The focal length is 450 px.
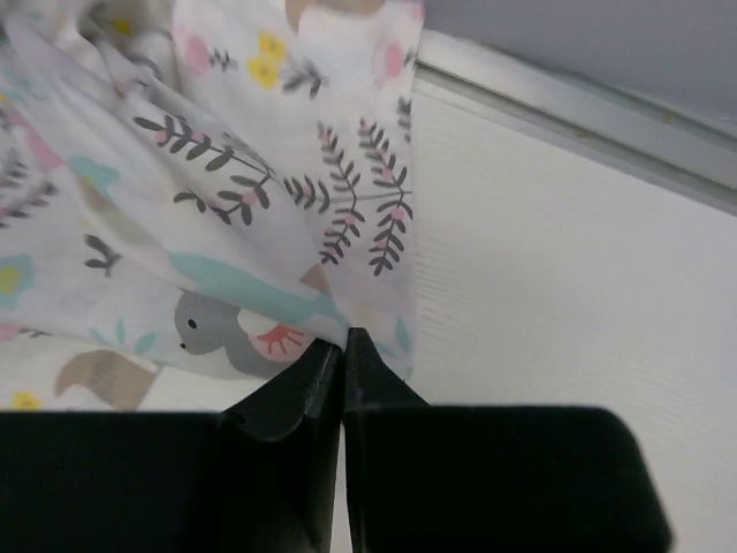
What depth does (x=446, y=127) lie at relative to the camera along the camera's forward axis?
0.758ft

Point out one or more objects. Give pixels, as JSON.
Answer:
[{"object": "printed cloth", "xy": [230, 207]}]

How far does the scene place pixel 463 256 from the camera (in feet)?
0.761

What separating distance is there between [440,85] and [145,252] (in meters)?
0.166

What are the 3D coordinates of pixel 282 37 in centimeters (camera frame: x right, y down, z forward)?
(-3.8, -11.6, 21.0)

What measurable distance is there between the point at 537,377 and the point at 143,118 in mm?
218

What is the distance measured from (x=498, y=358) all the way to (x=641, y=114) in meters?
0.154

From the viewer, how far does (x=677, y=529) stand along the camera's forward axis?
0.779 ft

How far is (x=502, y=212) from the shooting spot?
0.763ft

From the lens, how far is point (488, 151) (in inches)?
9.13

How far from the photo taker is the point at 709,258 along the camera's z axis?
237 millimetres

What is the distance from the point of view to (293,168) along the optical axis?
0.214m

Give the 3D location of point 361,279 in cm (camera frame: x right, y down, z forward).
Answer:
(-0.1, -0.2, 21.9)

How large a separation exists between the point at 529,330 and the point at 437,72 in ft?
0.469

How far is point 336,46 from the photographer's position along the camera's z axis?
0.707ft

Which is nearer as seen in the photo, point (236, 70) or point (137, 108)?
point (137, 108)

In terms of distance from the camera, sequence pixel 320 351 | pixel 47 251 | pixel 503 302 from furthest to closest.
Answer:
pixel 503 302
pixel 47 251
pixel 320 351

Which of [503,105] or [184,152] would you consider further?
[503,105]
